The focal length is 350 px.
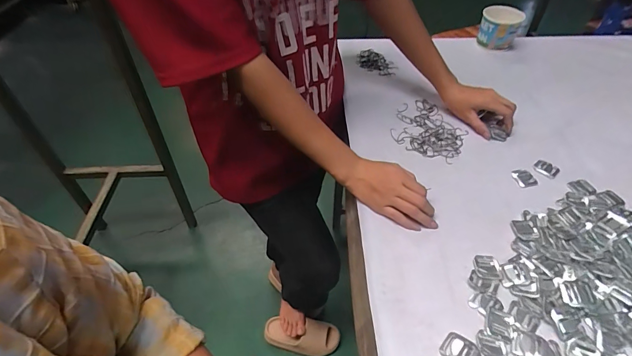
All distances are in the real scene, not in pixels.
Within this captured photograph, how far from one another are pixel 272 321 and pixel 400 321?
2.722 feet

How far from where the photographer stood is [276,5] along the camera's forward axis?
18.45 inches

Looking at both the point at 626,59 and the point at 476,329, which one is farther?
the point at 626,59

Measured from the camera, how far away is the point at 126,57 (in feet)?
3.242

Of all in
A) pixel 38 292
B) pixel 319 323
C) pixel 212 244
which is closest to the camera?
pixel 38 292

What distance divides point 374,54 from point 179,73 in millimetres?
509

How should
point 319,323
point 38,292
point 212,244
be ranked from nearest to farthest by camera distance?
point 38,292
point 319,323
point 212,244

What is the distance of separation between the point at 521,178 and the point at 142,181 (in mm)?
1345

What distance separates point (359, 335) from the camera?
1.500ft

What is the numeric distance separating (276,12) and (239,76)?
0.355 feet

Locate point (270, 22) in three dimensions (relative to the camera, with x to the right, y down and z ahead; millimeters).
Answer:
(-62, -210, 474)

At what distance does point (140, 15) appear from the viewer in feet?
1.356

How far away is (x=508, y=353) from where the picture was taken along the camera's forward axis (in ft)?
1.253

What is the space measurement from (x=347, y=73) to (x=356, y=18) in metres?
0.112

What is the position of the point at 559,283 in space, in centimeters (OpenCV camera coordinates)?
(29.7, 12.9, 42.9)

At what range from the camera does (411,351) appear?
0.387 meters

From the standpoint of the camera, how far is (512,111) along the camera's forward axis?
0.618 metres

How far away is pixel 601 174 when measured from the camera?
56.3 centimetres

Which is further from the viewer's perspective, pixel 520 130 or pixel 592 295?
pixel 520 130

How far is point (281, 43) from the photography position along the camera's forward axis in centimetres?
50.0

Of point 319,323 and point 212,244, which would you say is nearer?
point 319,323

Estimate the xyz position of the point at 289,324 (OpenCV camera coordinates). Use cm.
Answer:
(-8.1, 45.4, 108.7)

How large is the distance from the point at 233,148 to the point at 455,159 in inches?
15.20
